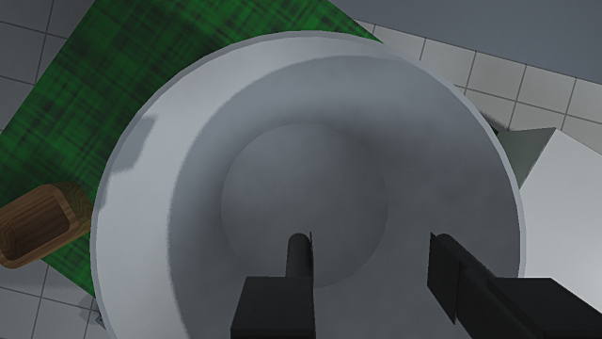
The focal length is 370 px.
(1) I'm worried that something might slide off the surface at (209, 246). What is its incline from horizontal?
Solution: 75 deg.
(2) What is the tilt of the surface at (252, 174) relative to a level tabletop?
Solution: 0 deg.
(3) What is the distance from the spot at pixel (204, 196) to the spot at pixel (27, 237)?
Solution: 6.6 inches.
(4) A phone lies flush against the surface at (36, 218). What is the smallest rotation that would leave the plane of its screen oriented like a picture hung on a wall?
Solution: 90 deg.
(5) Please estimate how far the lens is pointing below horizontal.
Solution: 87 deg.
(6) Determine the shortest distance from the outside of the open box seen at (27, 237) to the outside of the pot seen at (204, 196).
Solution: 3.8 inches.
